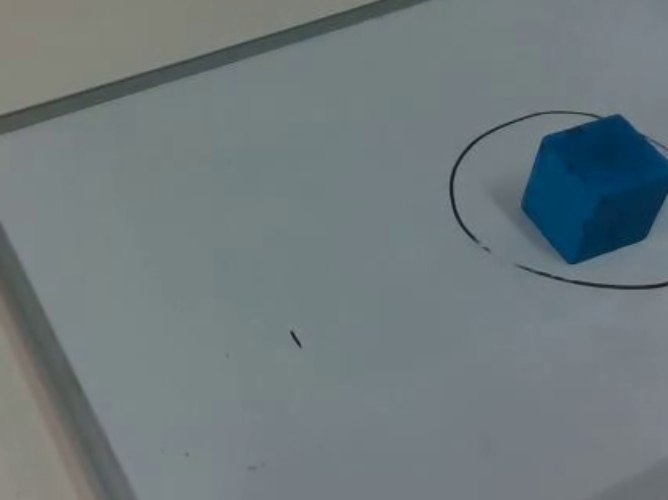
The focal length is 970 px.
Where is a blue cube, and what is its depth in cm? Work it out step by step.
Pixel: (602, 181)
Edges: (545, 138), (643, 236)
Size in the image = √((643 - 545)² + (236 - 138)²) = 139 px
Physical size ≈ 7.6 cm
Depth = focal length × physical size / size in the image = 970 × 7.6 / 139 = 53.0 cm
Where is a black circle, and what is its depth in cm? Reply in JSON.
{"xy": [551, 113], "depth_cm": 60.0}
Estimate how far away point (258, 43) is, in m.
0.654
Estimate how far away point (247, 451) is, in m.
0.443
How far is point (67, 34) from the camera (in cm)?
67.0
